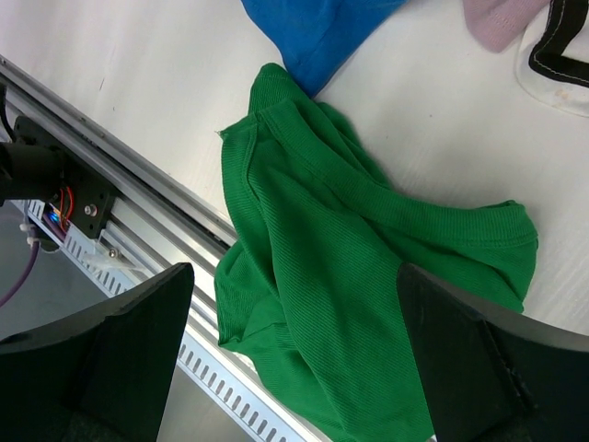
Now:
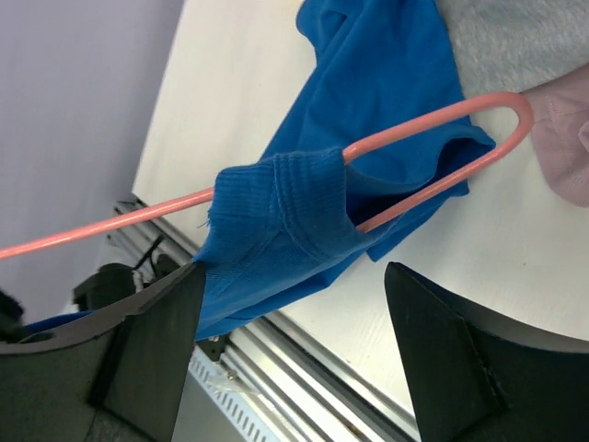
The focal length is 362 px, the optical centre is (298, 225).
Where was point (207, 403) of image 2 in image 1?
[88, 286]
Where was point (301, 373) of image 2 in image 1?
[191, 243]
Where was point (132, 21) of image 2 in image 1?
out of view
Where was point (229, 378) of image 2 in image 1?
[111, 255]
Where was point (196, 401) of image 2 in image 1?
[73, 284]
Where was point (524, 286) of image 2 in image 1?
[427, 138]
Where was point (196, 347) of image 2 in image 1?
[71, 225]
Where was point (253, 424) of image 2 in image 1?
hidden
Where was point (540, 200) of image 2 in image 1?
[456, 44]
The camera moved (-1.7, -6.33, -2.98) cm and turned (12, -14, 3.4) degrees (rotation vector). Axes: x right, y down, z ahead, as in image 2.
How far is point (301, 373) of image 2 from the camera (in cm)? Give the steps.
Same point in image 1: (191, 243)
Lens distortion: small
With the camera's turn undone = (191, 243) rotated by (-12, 14, -3.4) degrees = (284, 323)
Disparity in y = 323 - 373 = -50 px
Pixels from centre = 323 - 225 = 98 px
Depth = (focal length * move down - pixels from centre * move ahead) / disparity = (362 * (-6.33) - 98 * (-2.98)) / (-50) = (-2291.46 - (-292.04)) / (-50) = -1999.42 / (-50) = 40.0 cm
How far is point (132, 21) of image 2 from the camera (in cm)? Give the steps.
Same point in image 1: out of view, so can't triangulate
Estimated depth ≈ 60.5 cm
